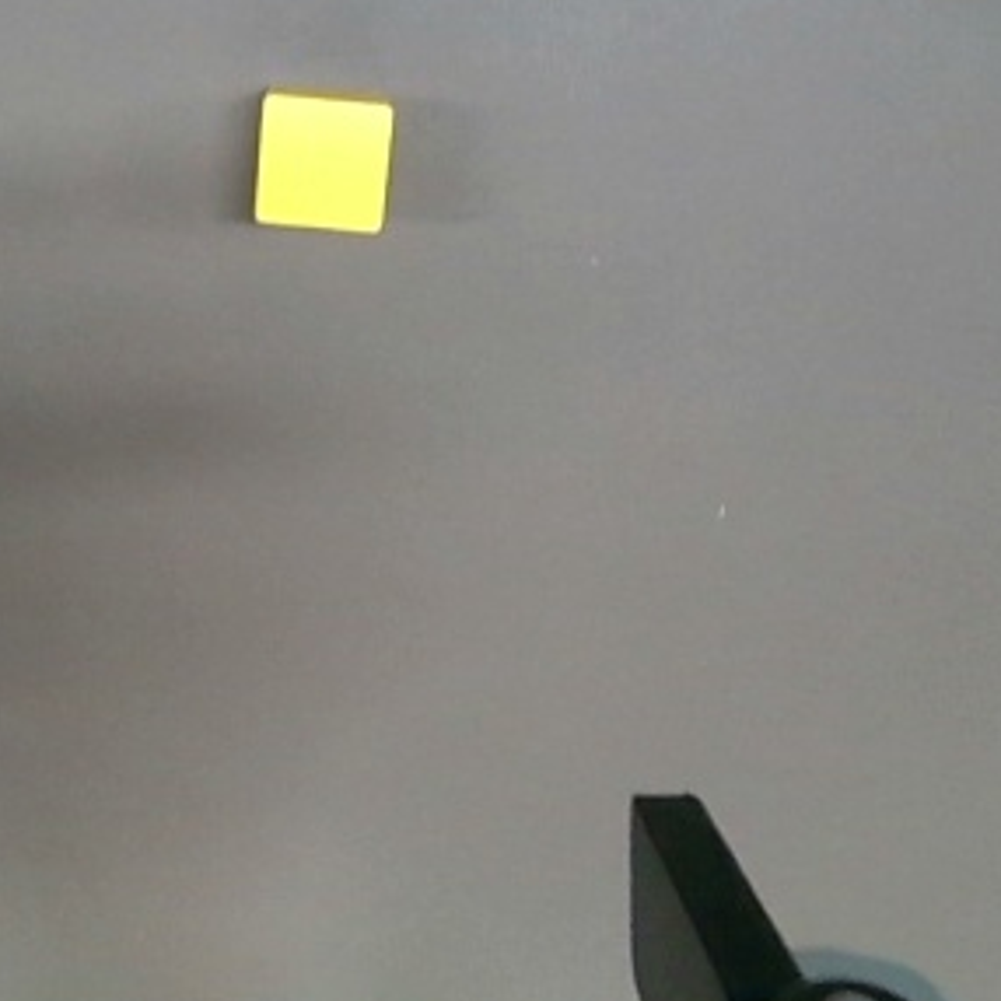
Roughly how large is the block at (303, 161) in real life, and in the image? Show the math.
True span ≈ 5.5 cm
Opposite edges: (252, 156), (394, 170)
Apparent span = √((394 − 252)² + (170 − 156)²) = 143 px
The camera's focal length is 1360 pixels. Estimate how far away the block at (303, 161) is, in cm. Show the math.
Distance from the camera = focal length × true span / apparent span = 1360 × 5.5 / 143 = 52.3 cm
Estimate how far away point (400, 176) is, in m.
0.566
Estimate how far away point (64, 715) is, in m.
0.626
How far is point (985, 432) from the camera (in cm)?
59.0
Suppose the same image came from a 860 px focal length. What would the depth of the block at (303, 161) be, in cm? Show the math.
Distance from the camera = focal length × true span / apparent span = 860 × 5.5 / 143 = 33.1 cm
